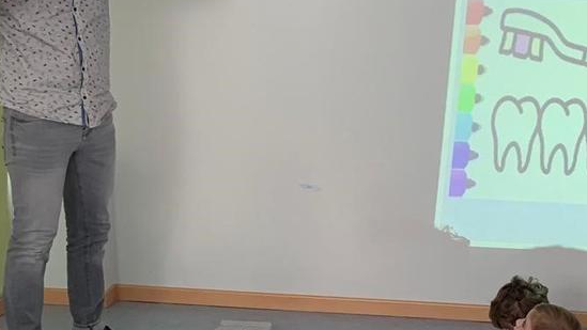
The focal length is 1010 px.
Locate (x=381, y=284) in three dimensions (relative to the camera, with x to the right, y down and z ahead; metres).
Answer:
(0.36, 0.50, 4.15)

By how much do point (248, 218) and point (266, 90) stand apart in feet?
1.77

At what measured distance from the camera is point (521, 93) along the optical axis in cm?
393

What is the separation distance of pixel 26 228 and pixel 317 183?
50.2 inches

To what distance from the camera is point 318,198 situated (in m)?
4.11

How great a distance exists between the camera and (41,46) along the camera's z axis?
3230mm

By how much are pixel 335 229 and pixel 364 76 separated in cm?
64

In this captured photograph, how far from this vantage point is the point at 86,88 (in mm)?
3302

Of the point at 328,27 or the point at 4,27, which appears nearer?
the point at 4,27

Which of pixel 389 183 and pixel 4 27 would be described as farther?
pixel 389 183

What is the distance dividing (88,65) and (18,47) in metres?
0.22

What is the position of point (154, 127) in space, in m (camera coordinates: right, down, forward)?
(-0.56, -0.15, 4.12)

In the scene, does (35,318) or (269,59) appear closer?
(35,318)

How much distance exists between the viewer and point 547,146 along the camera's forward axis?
3.96 metres

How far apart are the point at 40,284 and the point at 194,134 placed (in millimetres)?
1025

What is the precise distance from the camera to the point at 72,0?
325 cm

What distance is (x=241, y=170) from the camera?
4.12 meters

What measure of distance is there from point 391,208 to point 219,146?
2.44 feet

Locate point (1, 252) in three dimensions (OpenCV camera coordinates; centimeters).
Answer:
(-115, 35, 403)

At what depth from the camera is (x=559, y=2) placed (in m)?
3.86

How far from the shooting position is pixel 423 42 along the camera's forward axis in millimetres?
3938
